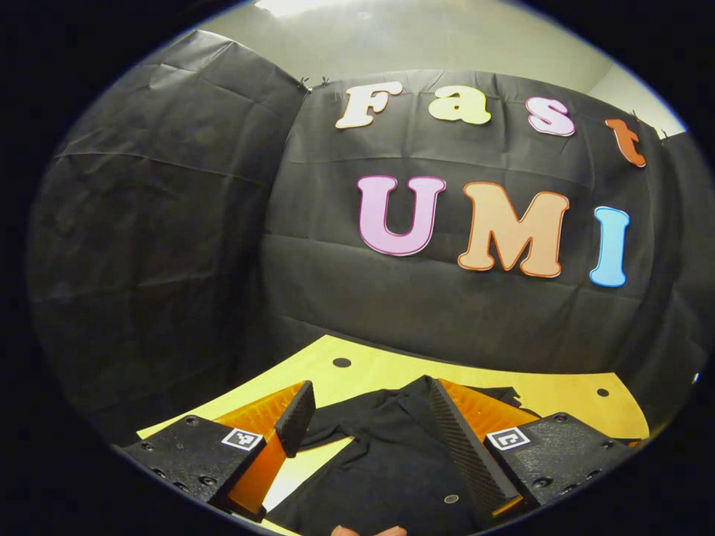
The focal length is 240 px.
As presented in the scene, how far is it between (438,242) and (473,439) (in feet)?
2.110

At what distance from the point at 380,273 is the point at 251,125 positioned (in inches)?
31.99

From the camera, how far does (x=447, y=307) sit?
65.5 centimetres

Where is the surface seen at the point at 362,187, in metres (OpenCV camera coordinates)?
(0.013, -0.309, 0.758)

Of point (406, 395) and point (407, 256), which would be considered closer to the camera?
point (406, 395)

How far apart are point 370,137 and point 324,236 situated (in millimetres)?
460

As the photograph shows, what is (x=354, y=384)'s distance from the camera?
1.585 ft

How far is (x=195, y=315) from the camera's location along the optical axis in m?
0.614

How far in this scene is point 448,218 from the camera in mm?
634

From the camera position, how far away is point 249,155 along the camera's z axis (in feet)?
2.436

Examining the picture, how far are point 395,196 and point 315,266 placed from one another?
391 millimetres

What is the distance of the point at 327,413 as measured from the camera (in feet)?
1.231

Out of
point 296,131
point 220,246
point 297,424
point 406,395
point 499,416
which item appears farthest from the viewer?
point 296,131

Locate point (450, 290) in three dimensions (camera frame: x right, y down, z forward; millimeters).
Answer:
(273, 76, 648)

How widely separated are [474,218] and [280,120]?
0.940m

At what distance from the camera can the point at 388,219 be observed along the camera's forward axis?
0.726m

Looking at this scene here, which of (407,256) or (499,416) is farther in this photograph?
(407,256)

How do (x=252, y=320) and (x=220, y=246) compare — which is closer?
(x=220, y=246)

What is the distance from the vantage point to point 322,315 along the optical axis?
0.835 meters

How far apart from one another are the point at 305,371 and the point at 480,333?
1.685 feet

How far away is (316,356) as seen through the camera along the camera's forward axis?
23.49 inches

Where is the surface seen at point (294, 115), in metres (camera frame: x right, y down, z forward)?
(-0.326, -0.844, 0.897)

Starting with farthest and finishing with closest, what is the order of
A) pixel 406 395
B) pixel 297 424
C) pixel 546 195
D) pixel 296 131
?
pixel 296 131 → pixel 546 195 → pixel 406 395 → pixel 297 424
